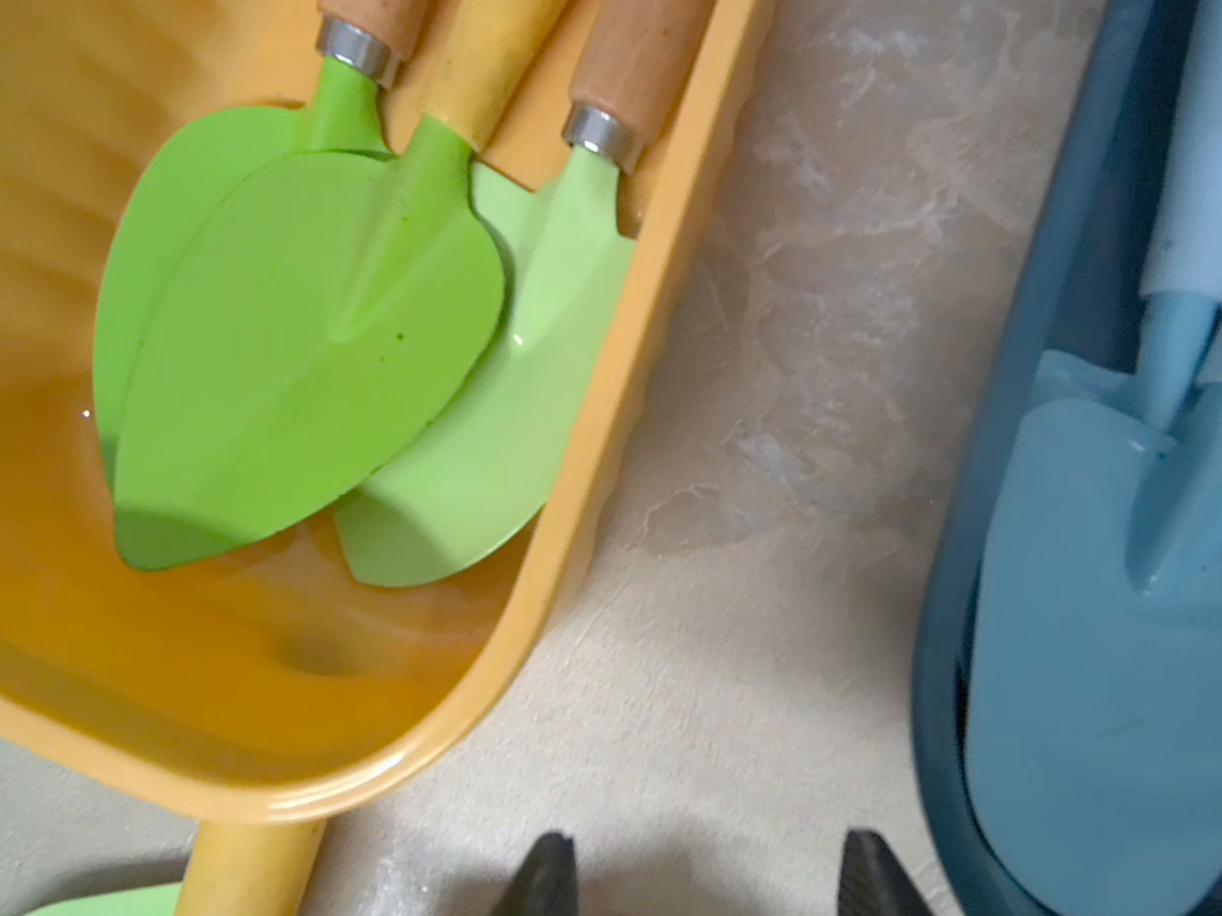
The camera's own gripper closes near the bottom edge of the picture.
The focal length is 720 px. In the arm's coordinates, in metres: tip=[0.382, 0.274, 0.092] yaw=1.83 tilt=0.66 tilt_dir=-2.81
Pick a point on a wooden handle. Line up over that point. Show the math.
Wooden handle: at (250, 864)
Spot straight below the gripper: (727, 783)
Gap right in the picture ≈ -0.099 m
Gap up in the picture ≈ -0.013 m
Picture right, in the arm's axes = (cos(yaw), sin(yaw)) = (cos(1.83), sin(1.83)) = (-0.256, 0.967)
Picture up, in the arm's axes = (-sin(yaw), cos(yaw)) = (-0.967, -0.256)
Move = gap right * picture right + gap up * picture up = -0.099 * (-0.256, 0.967) + (-0.013) * (-0.967, -0.256) = (0.038, -0.092) m
Goal = tip + move = (0.382, 0.274) + (0.038, -0.092) = (0.420, 0.182) m
Length of the move = sqrt(0.038^2 + (-0.092)^2) = 0.100 m
Lined up before moving (within 0.02 m)? 0.100 >= 0.02, so no
